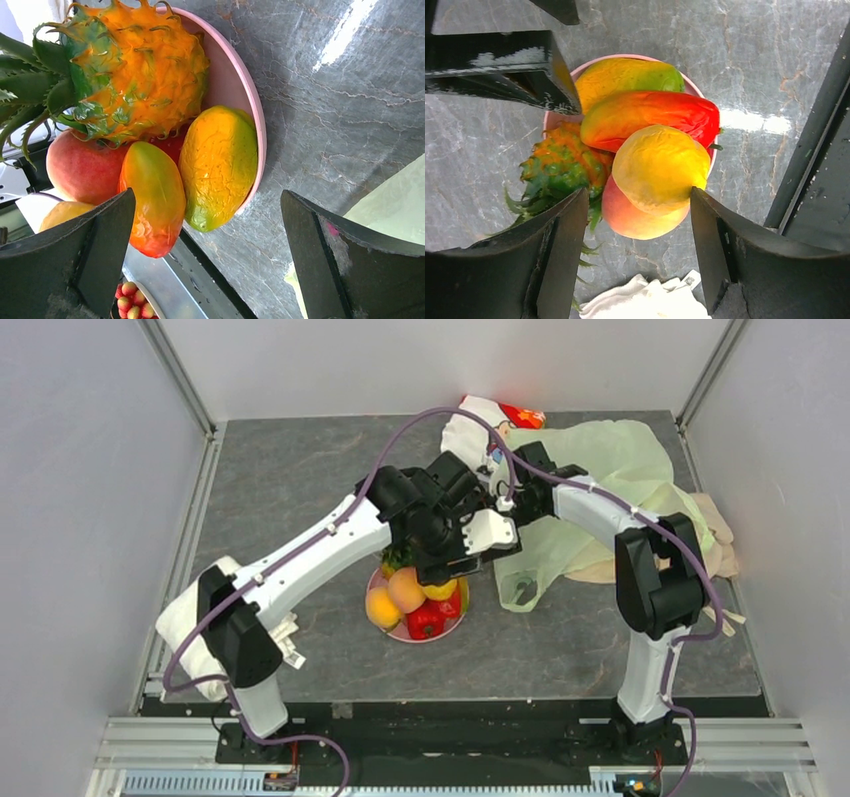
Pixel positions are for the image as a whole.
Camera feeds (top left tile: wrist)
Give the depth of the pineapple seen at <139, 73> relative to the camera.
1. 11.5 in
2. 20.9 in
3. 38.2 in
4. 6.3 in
4.
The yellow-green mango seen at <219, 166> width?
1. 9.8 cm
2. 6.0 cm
2.
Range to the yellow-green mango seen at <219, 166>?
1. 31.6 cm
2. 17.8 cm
2.
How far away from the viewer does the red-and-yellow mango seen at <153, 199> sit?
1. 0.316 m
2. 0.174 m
2.
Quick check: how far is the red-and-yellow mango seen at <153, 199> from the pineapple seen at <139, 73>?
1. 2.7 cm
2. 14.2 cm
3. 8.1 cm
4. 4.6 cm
3.
